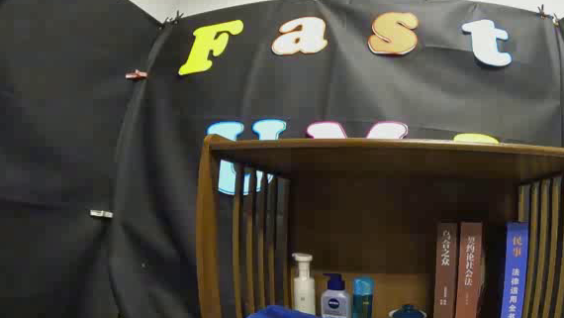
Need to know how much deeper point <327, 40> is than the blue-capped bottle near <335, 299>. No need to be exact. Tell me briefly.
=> Point <327, 40> is farther by 72 cm.
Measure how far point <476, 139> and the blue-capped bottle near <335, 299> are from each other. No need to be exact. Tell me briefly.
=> That's roughly 82 cm.
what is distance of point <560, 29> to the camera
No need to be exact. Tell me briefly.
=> Close to 97 cm.
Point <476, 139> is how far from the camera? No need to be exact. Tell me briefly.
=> Looks like 98 cm.
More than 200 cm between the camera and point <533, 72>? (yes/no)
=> No.
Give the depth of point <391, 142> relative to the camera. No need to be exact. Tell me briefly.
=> Somewhere near 38 cm.
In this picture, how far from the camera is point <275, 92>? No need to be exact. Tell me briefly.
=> The depth is 128 cm.
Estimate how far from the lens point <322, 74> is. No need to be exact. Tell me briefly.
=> Depth: 124 cm.
